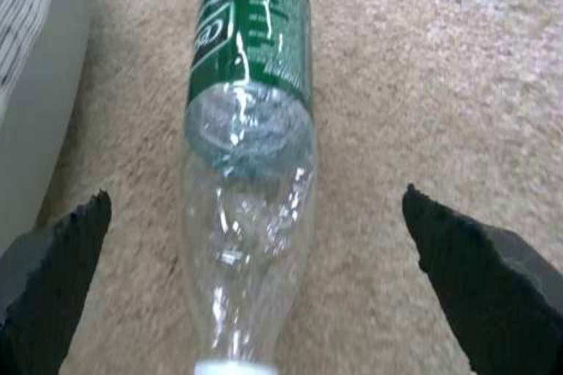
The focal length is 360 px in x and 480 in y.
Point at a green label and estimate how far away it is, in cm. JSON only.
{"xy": [252, 34], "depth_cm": 14.1}
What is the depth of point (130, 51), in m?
0.252
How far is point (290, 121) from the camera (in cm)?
13.8
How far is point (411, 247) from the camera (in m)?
0.158
